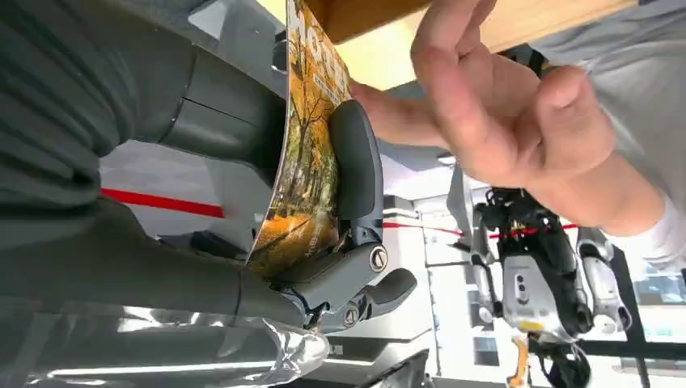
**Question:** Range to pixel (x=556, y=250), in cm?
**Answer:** 162 centimeters.

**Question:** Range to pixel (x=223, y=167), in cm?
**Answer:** 124 centimeters.

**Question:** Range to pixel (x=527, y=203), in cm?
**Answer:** 169 centimeters.

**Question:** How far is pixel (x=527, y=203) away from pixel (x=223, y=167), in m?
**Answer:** 1.39 meters.

